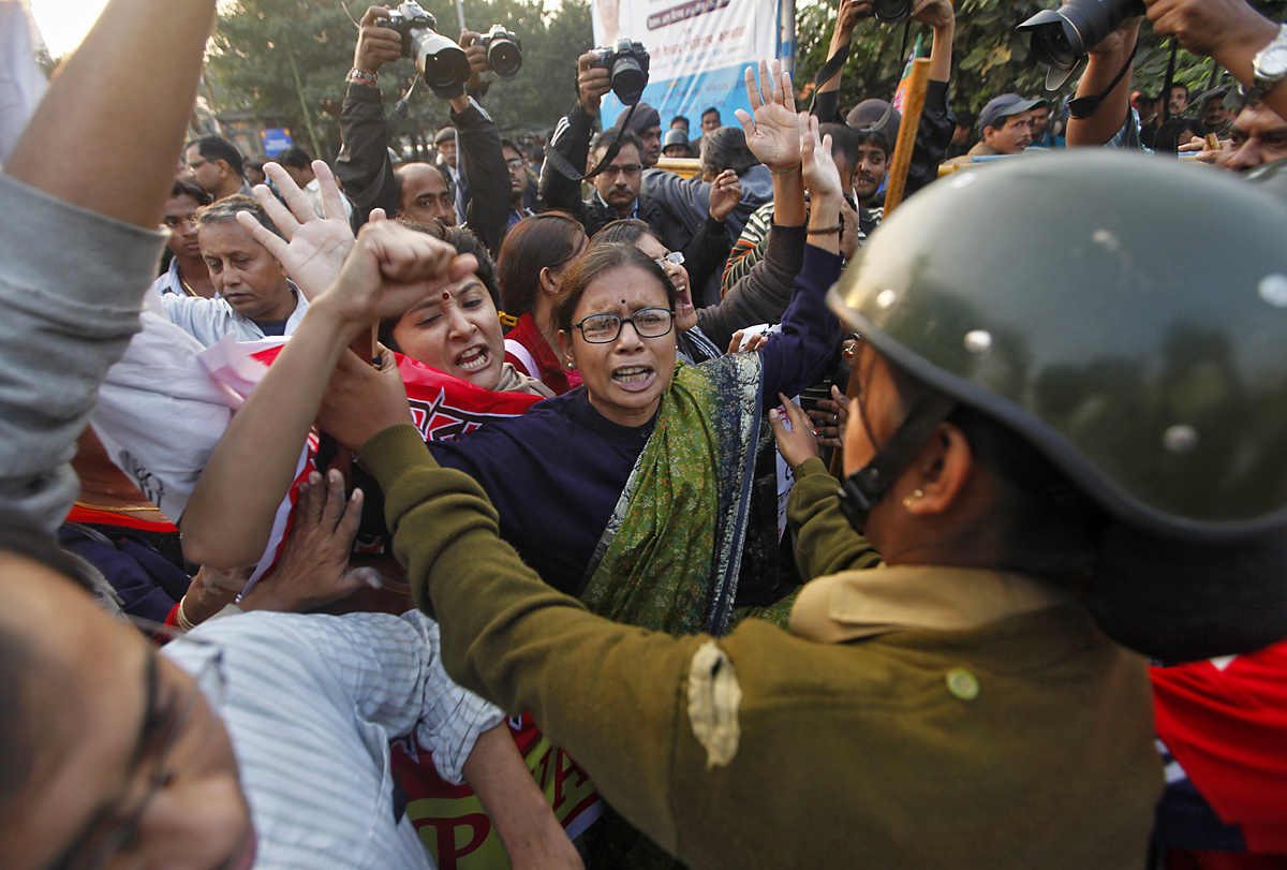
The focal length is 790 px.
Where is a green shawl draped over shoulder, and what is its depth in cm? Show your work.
Pixel: (686, 509)
Endpoints: (652, 630), (733, 354)
Size in pixels = sqrt((733 - 652)^2 + (630 - 354)^2) = 288 px
True size: about 34.6 cm
Distance from the camera = focal length * true size / size in pixels = 790 * 34.6 / 288 = 94.9 cm
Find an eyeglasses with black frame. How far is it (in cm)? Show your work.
Pixel: (616, 323)
Endpoints: (573, 328), (674, 320)
Size in pixels = sqrt((674 - 573)^2 + (328 - 320)^2) = 101 px
True size: about 12.9 cm
Distance from the camera = focal length * true size / size in pixels = 790 * 12.9 / 101 = 100.9 cm
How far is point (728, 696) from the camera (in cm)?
52.5
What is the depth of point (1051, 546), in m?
0.548
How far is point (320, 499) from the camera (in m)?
0.801
